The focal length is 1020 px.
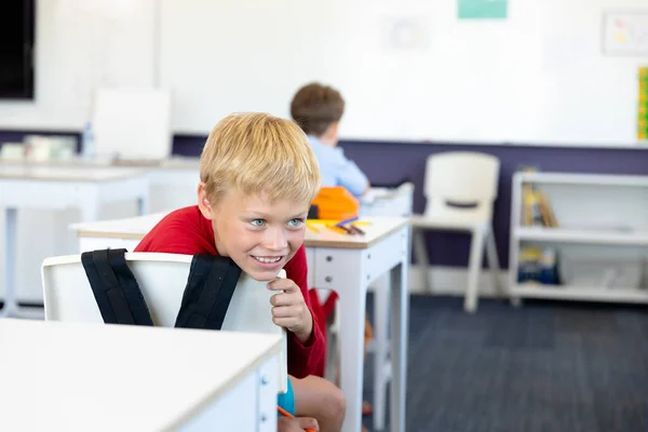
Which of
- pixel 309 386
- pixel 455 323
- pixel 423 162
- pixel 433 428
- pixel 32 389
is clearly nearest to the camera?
pixel 32 389

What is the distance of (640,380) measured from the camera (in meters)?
4.11

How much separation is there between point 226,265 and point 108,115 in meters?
4.43

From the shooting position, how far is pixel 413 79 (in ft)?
19.9

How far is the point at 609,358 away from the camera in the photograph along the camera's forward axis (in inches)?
178

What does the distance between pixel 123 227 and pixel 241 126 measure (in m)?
0.88

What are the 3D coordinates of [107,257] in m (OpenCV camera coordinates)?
(-0.33, 0.06, 1.56)

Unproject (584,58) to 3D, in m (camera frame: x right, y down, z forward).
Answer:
(1.49, -0.90, 5.85)

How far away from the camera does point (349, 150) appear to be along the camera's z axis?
630 centimetres

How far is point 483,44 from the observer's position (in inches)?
234

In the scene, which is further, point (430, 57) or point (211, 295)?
point (430, 57)

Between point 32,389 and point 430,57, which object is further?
point 430,57

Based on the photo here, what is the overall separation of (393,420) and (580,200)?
3433 millimetres

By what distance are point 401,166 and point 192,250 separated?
4636mm

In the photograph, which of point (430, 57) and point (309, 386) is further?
point (430, 57)

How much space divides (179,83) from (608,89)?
2.55 meters

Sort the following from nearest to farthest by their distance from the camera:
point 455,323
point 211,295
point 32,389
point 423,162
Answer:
point 32,389 < point 211,295 < point 455,323 < point 423,162

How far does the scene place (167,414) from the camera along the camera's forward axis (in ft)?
3.04

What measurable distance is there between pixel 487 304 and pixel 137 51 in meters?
2.62

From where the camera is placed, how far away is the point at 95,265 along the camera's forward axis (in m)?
1.56

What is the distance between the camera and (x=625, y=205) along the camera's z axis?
604cm

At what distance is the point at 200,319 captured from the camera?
1542 millimetres

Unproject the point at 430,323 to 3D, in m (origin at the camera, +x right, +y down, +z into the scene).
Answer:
(0.55, 0.55, 5.28)
